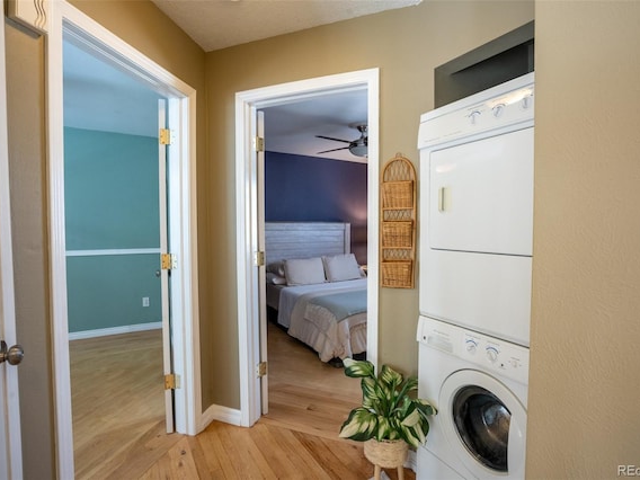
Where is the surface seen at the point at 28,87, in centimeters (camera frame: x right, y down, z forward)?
(-99, -52, 112)

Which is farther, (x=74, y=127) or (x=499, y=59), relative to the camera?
(x=74, y=127)

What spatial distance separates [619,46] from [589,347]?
52cm

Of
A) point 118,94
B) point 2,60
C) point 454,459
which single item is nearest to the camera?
point 2,60

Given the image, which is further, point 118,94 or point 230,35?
point 118,94

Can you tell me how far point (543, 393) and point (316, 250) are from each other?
4793mm

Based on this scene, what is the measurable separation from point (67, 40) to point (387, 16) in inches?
58.2

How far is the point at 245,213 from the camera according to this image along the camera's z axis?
6.75 ft

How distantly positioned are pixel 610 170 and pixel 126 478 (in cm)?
234

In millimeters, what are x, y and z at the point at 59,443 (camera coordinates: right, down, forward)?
(-966, 755, 1219)

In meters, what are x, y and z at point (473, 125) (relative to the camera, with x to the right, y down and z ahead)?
(0.60, -0.45, 1.23)

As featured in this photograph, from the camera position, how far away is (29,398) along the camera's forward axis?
1.13 meters

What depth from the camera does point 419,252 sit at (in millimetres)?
1563

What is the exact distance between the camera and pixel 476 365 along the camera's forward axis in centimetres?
122

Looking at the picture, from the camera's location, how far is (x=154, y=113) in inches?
134

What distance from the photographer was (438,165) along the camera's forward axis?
140cm

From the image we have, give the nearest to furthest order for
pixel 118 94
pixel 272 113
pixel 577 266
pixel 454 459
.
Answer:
pixel 577 266 < pixel 454 459 < pixel 118 94 < pixel 272 113

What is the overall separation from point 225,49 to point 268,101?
18.4 inches

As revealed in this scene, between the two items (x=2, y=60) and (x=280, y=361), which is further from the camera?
(x=280, y=361)

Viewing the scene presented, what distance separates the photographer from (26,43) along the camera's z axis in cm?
111

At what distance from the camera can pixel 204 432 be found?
2080mm

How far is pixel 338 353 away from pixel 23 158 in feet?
8.62

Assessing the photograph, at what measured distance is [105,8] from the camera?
55.2 inches
